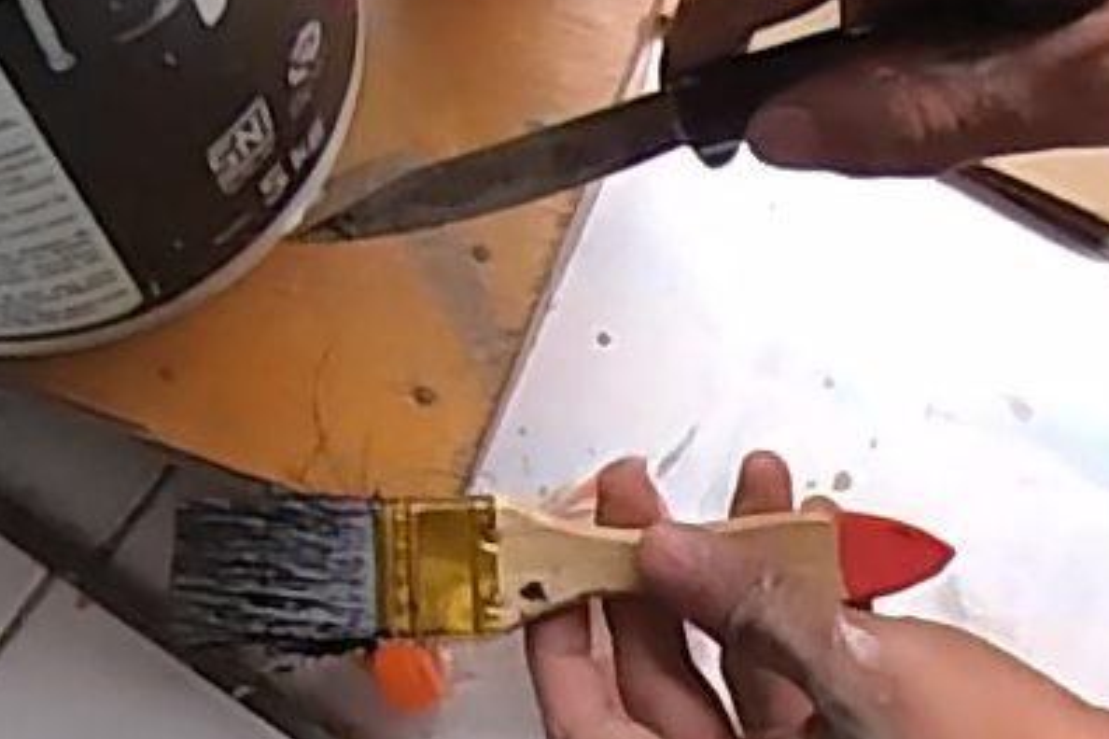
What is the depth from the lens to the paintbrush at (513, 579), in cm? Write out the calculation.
Opposite edges: (166, 579), (941, 574)
True size across the line of sight: about 17.0 cm
Size in pixels = sqrt((941 - 166)^2 + (579 - 574)^2) = 775 px
Focal length: about 1580 px
Distance = focal length * true size / size in pixels = 1580 * 17.0 / 775 = 34.7 cm
